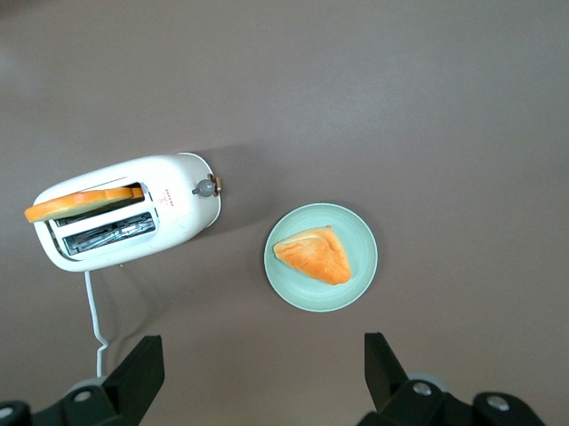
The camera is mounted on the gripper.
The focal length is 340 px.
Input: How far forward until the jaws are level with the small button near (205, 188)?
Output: That'd be 0.317 m.
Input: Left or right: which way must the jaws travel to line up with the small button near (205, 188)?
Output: Looks like left.
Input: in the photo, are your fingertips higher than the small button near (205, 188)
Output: No.
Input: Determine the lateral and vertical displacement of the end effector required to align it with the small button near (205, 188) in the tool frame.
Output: It's 0.104 m to the left and 0.047 m up in the gripper's frame.
